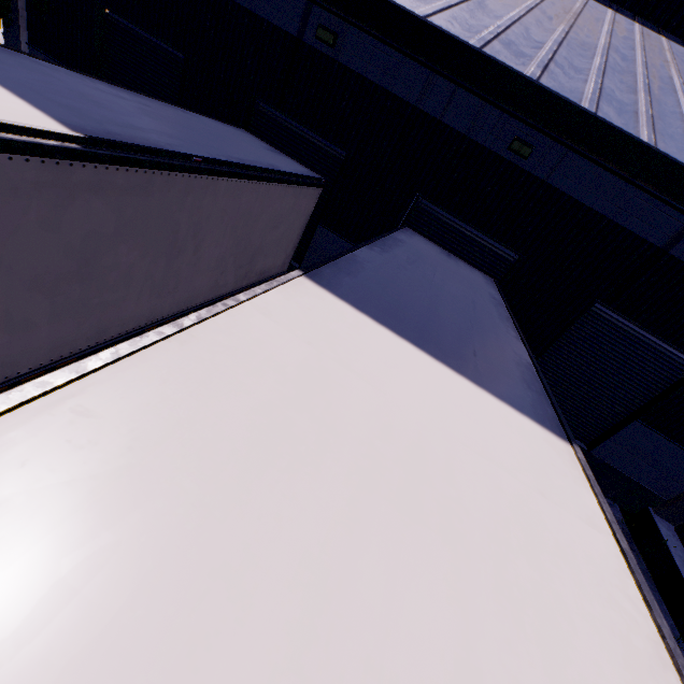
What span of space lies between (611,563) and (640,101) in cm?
366

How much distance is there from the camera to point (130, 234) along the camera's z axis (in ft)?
13.8

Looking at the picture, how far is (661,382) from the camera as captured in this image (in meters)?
8.69

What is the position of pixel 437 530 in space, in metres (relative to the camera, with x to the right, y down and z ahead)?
(0.40, 0.78, 1.43)

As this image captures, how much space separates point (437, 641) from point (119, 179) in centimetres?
455

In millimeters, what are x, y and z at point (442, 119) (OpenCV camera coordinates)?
(2263, -4991, 7733)

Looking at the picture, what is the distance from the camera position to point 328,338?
7.51 ft

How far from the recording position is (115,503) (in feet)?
3.16

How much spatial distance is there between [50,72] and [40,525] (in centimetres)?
603

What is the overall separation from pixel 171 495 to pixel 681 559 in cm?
1302

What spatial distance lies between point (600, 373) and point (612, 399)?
34.0 inches

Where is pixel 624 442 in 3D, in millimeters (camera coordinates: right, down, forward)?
(7765, 2764, 9458)

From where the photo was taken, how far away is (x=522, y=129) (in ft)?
24.1

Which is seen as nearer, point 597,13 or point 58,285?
point 58,285

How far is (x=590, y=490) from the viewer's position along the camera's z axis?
2.33m

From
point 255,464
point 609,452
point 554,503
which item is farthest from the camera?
point 609,452

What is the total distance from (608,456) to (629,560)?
10.2m

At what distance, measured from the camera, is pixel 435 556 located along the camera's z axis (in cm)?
132

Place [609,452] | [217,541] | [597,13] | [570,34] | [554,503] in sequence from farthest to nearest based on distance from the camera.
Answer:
[609,452]
[597,13]
[570,34]
[554,503]
[217,541]

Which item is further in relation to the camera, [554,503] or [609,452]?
[609,452]

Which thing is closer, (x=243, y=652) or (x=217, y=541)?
(x=243, y=652)

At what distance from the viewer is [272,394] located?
1.61 metres

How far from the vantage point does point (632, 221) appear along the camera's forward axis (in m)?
7.36
